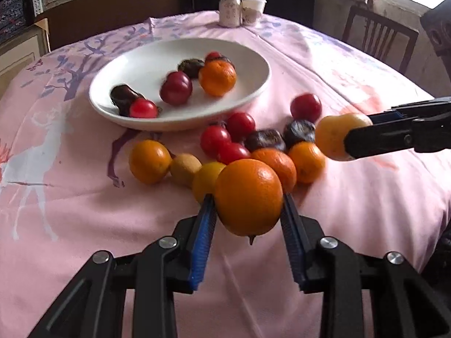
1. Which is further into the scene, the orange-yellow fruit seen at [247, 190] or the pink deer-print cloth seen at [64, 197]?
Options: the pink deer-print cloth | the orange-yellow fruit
the pink deer-print cloth
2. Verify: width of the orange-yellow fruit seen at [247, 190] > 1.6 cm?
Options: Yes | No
Yes
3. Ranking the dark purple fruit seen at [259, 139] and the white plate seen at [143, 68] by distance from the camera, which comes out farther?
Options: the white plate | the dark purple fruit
the white plate
